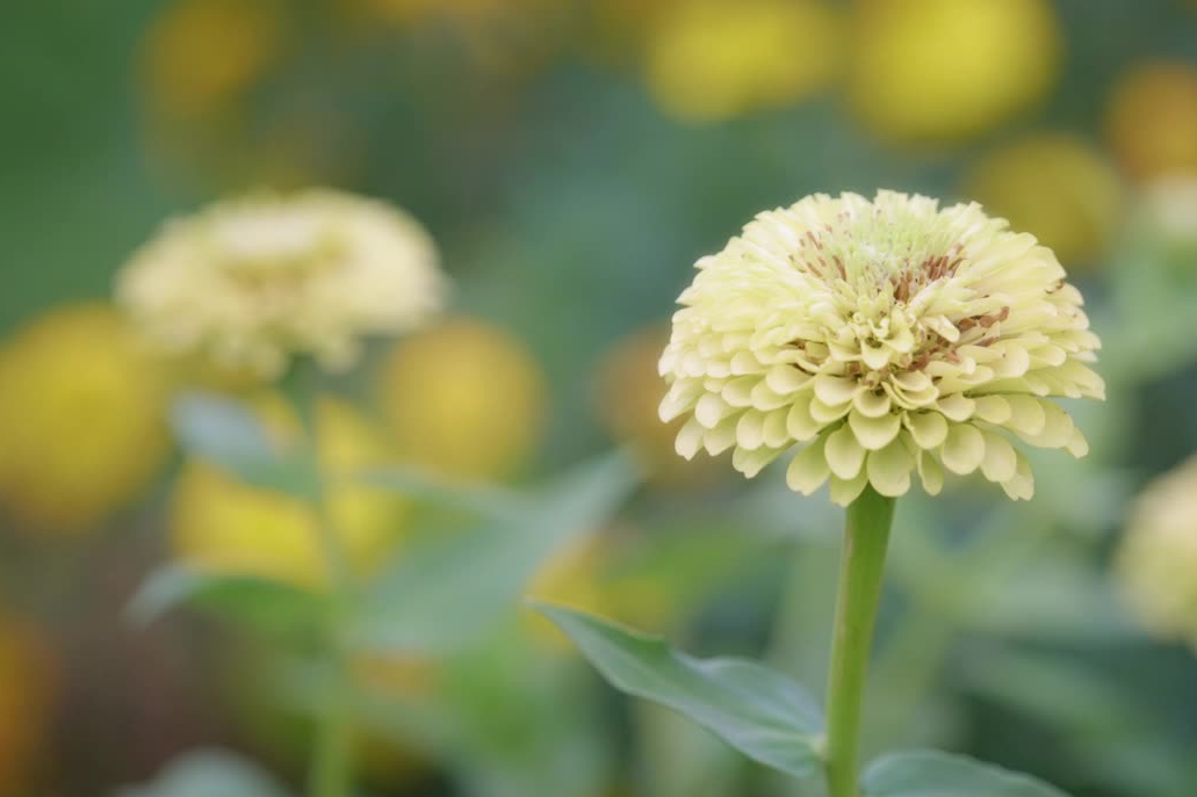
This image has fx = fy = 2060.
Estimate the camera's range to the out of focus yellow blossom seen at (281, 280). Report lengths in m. 0.448 m
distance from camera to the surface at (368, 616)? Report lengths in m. 0.462 m
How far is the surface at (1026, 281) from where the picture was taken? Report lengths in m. 0.313 m
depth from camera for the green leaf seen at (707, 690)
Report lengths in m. 0.326 m
